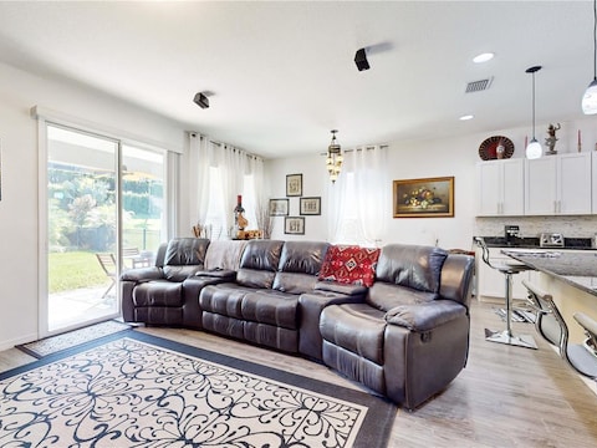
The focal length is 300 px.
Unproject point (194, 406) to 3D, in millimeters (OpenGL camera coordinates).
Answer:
(-693, -1202, -1944)

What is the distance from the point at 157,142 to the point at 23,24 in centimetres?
209

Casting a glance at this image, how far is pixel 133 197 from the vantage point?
158 inches

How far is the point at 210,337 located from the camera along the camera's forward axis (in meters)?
3.17

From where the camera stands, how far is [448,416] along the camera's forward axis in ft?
6.51

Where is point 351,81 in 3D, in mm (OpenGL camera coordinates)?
(547, 1523, -3282)

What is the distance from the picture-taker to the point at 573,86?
11.6 feet

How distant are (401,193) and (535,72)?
281cm

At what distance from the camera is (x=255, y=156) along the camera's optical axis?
6561 millimetres

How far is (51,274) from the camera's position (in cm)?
317

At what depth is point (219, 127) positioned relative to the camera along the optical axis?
15.4 ft

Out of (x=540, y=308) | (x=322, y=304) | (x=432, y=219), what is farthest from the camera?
(x=432, y=219)

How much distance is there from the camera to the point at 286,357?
2.76 m

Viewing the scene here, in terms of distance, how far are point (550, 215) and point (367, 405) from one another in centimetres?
459

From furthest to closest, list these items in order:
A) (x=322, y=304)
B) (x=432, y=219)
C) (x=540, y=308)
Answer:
(x=432, y=219) → (x=322, y=304) → (x=540, y=308)

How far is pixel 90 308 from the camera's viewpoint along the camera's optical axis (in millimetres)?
3690

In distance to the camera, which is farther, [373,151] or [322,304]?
[373,151]

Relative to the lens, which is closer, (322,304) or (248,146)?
(322,304)

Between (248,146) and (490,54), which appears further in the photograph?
(248,146)

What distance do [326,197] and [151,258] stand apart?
3.63m

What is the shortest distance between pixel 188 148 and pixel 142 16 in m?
2.75

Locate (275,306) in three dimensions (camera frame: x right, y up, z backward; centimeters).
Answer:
(-23, -77, -281)

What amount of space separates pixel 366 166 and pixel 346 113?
6.12 ft
